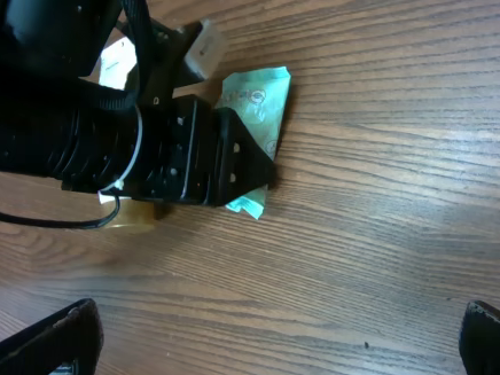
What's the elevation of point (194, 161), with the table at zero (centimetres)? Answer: 10.6 cm
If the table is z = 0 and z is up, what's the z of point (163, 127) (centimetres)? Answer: 11.2 cm
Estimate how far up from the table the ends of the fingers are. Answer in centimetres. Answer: 20.9 cm
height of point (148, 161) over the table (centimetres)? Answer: 11.9 cm
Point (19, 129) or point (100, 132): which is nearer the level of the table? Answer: Point (100, 132)
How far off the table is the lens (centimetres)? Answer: 29.5 cm
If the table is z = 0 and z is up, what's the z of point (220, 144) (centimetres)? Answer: 8.7 cm
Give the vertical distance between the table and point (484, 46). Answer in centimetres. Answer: 0.0 cm
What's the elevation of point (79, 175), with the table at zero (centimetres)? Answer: 14.9 cm
